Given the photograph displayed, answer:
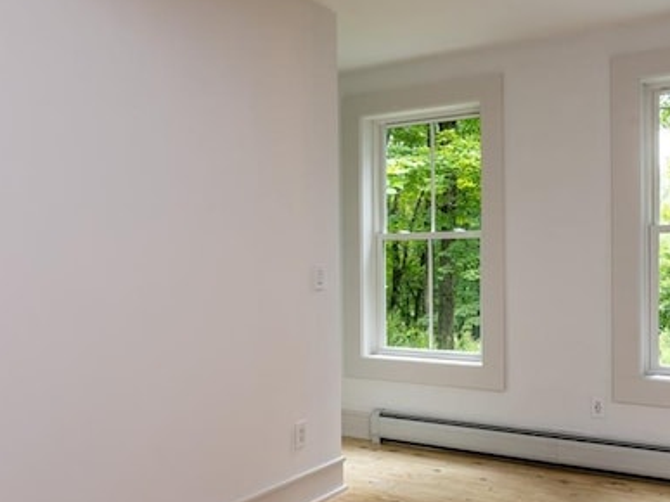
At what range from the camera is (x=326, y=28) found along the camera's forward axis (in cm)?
343

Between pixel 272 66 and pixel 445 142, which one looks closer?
pixel 272 66

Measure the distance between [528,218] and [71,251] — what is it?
2.46 meters

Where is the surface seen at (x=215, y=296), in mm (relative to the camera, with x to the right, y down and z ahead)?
(-464, 184, 2796)

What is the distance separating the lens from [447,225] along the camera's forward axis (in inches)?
167

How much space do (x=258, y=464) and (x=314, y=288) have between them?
0.84 metres

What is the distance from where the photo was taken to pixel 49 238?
224cm

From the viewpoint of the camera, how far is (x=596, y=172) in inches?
142

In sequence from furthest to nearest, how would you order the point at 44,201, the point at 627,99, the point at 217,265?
the point at 627,99, the point at 217,265, the point at 44,201

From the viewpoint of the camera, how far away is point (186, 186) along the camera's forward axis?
269 cm

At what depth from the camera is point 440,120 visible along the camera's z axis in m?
4.30

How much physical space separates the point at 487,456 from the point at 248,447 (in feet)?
5.37

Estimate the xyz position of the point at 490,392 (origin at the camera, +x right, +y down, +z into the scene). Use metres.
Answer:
(0.91, 0.82, 3.95)

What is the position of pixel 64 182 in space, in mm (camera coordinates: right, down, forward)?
(-831, -208, 2284)

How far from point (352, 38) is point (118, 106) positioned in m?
1.75

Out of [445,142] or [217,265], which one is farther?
[445,142]

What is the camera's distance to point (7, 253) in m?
2.13

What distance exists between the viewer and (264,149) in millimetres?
3050

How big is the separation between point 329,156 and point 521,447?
1.91 meters

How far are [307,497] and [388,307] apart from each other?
5.25 ft

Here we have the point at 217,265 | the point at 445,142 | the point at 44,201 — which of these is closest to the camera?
the point at 44,201

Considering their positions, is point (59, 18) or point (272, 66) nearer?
point (59, 18)

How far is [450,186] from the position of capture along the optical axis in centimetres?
425
